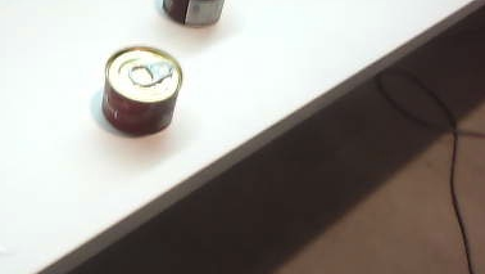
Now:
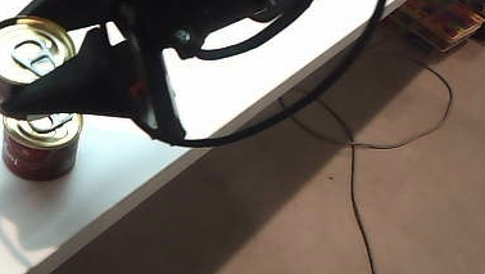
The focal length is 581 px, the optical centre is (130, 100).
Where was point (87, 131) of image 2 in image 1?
[183, 91]
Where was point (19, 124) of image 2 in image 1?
[120, 76]
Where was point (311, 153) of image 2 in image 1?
[408, 138]
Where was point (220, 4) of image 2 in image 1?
moved
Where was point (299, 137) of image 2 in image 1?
[396, 120]
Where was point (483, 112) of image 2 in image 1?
out of view
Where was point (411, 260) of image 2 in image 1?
out of view
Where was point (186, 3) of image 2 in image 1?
moved
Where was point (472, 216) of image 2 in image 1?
out of view
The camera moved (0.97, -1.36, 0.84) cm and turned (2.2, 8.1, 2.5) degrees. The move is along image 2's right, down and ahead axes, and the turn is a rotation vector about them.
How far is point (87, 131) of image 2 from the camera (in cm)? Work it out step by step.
Same point in image 1: (183, 91)
Lens distortion: small
With the camera's turn undone = (183, 91) rotated by (-2.2, -8.1, -2.5) degrees = (101, 113)
Disparity in y = 113 - 131 = -18 px
Pixels from centre = 113 - 100 = 13 px
Depth = (focal length * move down - pixels from centre * move ahead) / disparity = (581 * (-1.36) - 13 * 0.84) / (-18) = (-790.16 - 10.92) / (-18) = -801.08 / (-18) = 44.5 cm
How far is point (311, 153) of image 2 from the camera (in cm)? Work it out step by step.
Same point in image 1: (408, 138)
Lens distortion: small
With the camera's turn undone = (408, 138) rotated by (-2.2, -8.1, -2.5) degrees = (315, 148)
Disparity in y = 148 - 153 = -5 px, too small to triangulate
Depth by eye ~ 152.7 cm
